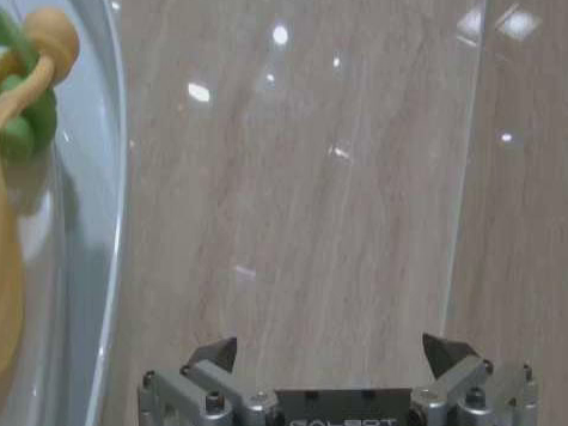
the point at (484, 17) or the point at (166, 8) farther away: the point at (484, 17)
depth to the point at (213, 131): 48 centimetres
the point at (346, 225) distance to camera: 49 centimetres
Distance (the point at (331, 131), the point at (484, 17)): 28 centimetres
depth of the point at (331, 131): 50 centimetres
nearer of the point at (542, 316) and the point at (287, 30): the point at (542, 316)
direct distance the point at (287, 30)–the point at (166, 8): 15 centimetres
